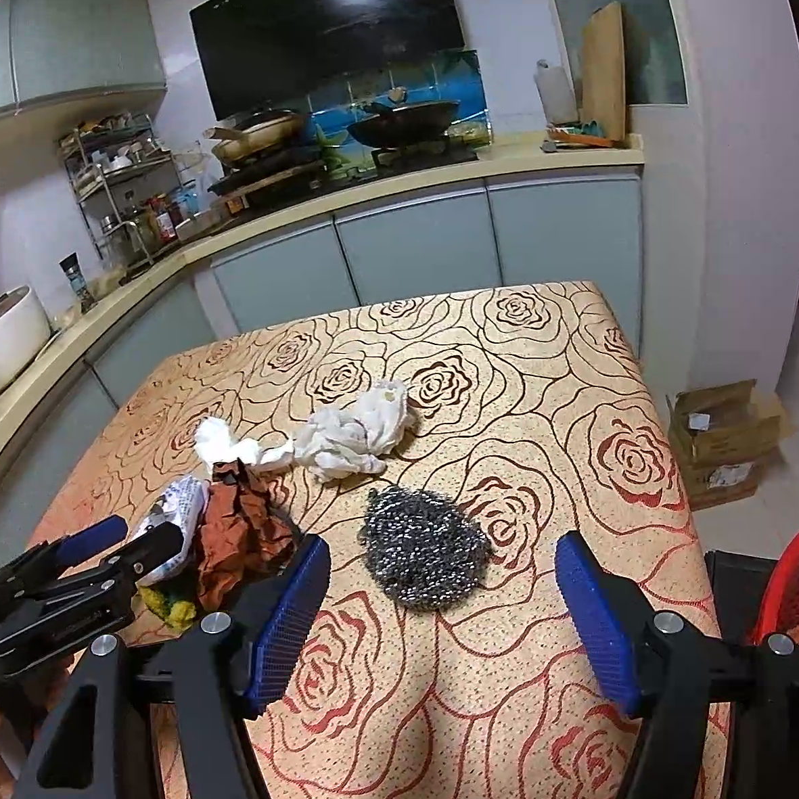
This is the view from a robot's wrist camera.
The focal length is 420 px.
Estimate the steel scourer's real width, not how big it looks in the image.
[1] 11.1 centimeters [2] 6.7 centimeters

2

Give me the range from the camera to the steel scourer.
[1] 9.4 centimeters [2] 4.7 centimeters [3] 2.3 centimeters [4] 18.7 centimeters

4

